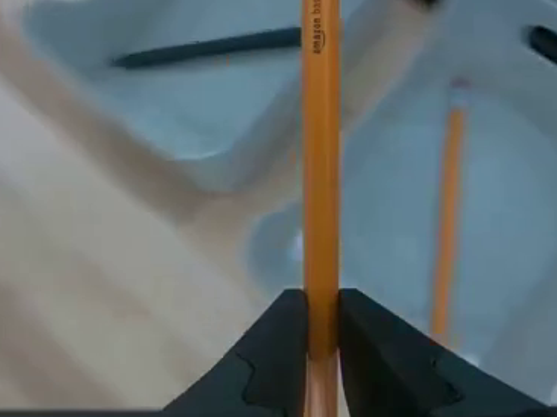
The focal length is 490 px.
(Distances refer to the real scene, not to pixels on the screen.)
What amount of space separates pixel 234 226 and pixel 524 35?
0.638 feet

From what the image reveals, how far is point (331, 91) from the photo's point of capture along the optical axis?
0.301ft

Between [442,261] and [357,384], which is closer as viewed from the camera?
[357,384]

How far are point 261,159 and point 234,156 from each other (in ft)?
0.13

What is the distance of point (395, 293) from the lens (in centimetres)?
28.3

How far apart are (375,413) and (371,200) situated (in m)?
0.22

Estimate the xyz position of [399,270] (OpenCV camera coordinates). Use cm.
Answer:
(7.0, 3.6, 28.6)

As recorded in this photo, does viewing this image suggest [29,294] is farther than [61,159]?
No

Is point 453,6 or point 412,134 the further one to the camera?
point 412,134

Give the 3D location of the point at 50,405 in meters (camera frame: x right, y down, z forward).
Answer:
(-0.130, 0.113, 0.275)

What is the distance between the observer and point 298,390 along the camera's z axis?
0.249 ft

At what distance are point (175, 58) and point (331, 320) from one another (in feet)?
0.90

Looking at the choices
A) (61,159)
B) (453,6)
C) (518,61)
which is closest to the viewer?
(453,6)

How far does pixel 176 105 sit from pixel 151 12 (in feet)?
0.23

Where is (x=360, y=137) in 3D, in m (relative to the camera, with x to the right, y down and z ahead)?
(0.050, -0.043, 0.303)

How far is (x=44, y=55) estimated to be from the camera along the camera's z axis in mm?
259

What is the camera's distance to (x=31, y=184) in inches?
12.35

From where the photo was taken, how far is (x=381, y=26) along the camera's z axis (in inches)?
13.07

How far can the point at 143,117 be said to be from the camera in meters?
0.32

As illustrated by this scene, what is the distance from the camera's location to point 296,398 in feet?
0.24

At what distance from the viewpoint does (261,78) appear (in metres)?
0.32

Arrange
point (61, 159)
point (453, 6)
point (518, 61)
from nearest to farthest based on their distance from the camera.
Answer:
1. point (453, 6)
2. point (518, 61)
3. point (61, 159)

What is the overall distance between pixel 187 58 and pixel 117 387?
21.1 centimetres
